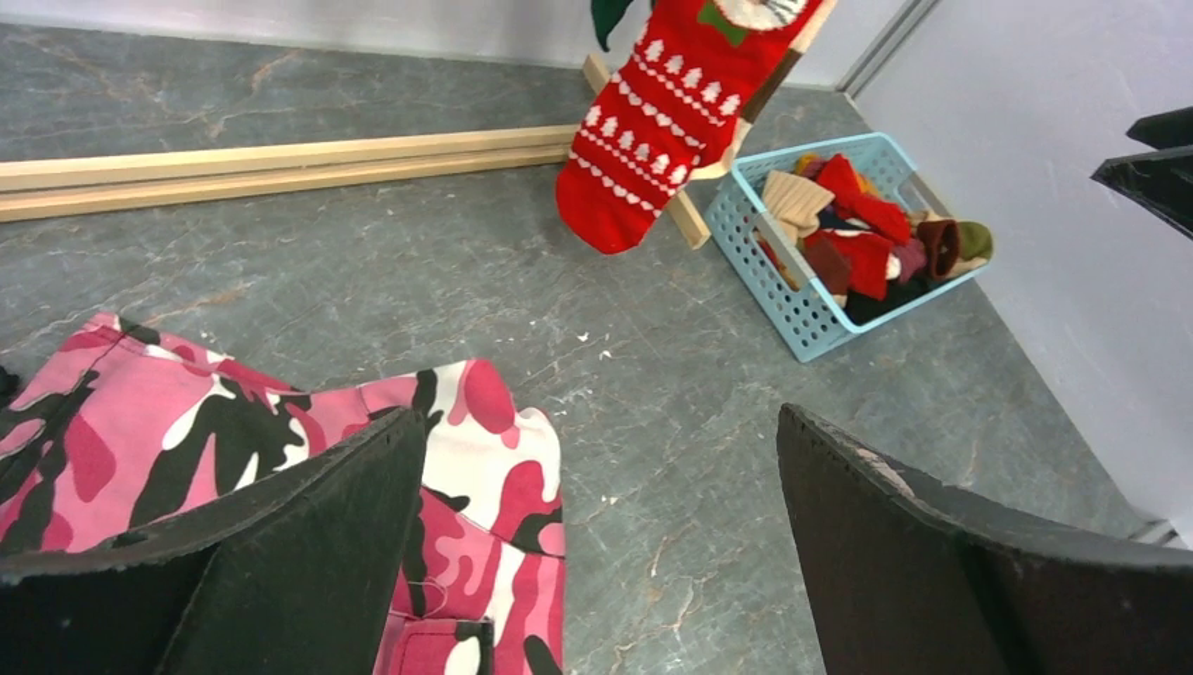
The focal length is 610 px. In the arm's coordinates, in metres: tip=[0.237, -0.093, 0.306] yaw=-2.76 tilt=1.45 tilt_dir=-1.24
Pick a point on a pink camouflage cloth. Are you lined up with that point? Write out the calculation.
Pink camouflage cloth: at (147, 425)
Where the gripper would land, going straight down: (444, 594)
Error right in the picture ≈ -0.175 m
Error up in the picture ≈ 0.076 m
Picture right, in the arm's axes = (cos(yaw), sin(yaw)) = (cos(-2.76), sin(-2.76)) = (-0.928, -0.372)
Picture up, in the arm's axes = (-sin(yaw), cos(yaw)) = (0.372, -0.928)
Move = error right * picture right + error up * picture up = -0.175 * (-0.928, -0.372) + 0.076 * (0.372, -0.928) = (0.191, -0.005) m
Target = tip + move = (0.237, -0.093) + (0.191, -0.005) = (0.428, -0.098) m
Distance to move = sqrt(0.191^2 + (-0.005)^2) = 0.191 m
Lined up (within 0.02 m)? 0.191 >= 0.02, so no
